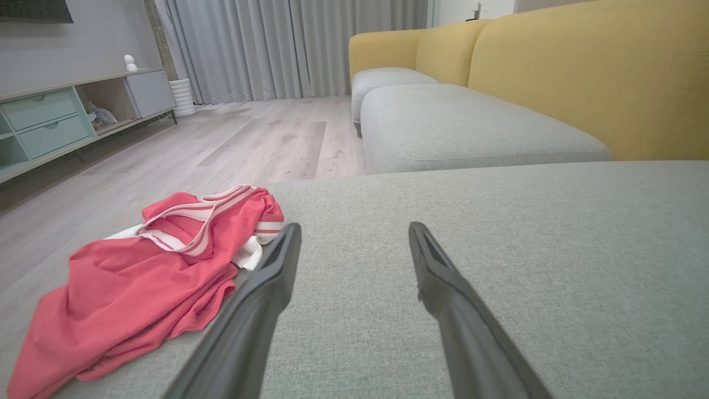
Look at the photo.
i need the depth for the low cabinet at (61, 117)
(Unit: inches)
59.2 inches, roughly.
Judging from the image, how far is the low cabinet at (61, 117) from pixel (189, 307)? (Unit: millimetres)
2135 millimetres or so.
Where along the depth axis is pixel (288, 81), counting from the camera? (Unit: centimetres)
Depth: 349.8 centimetres.
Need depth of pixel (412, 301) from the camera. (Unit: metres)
Around 0.230 metres.
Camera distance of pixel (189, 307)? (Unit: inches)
Pixel (189, 307) sits about 9.2 inches away.
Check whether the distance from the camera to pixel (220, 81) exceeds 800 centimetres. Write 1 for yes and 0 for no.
0
